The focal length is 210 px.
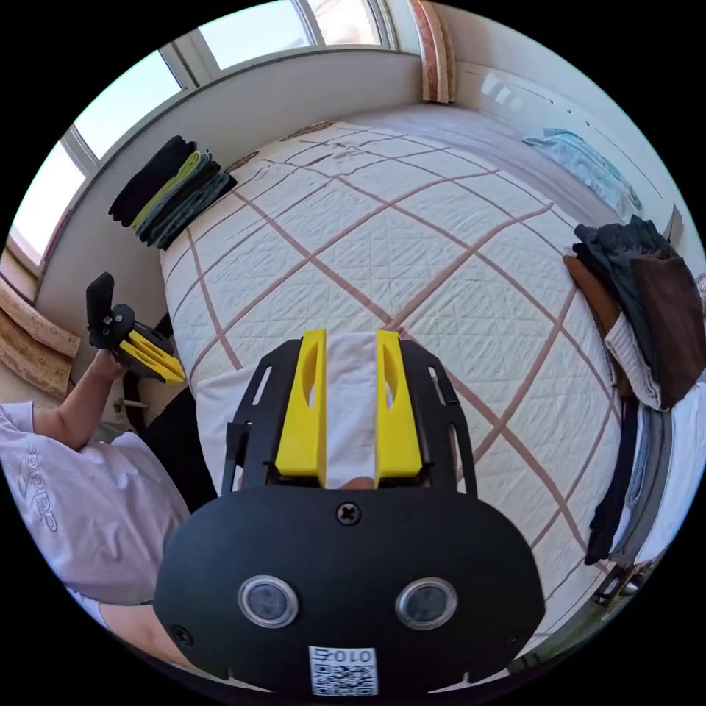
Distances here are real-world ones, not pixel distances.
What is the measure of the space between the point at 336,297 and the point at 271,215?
1.087ft

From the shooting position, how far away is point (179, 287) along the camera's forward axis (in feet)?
1.31

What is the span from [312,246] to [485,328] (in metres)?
0.33

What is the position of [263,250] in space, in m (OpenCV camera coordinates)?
(-0.187, -0.227, 0.370)

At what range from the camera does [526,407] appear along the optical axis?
0.718 feet

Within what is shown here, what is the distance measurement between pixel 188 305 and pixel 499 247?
2.175 feet

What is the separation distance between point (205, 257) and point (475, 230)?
62.4 cm

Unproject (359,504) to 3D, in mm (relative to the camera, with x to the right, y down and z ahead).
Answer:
(1, 38, 47)

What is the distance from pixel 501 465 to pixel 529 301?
0.852 feet

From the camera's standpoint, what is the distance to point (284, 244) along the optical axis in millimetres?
364

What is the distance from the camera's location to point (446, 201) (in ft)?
1.14

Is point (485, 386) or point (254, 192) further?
point (254, 192)

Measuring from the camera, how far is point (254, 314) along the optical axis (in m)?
0.32

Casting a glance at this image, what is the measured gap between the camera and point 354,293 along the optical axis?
303 mm

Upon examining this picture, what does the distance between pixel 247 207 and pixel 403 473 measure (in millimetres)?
700

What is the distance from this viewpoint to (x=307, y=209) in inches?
15.49

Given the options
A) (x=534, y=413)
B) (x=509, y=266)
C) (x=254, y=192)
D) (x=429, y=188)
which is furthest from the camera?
(x=254, y=192)

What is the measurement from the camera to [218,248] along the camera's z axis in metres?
0.41

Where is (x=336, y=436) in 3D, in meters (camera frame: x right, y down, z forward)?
(-0.021, 0.093, 0.238)

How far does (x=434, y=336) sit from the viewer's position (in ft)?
0.87

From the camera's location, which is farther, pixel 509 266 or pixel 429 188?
pixel 429 188

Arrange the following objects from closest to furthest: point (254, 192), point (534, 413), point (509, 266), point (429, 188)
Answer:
point (534, 413), point (509, 266), point (429, 188), point (254, 192)
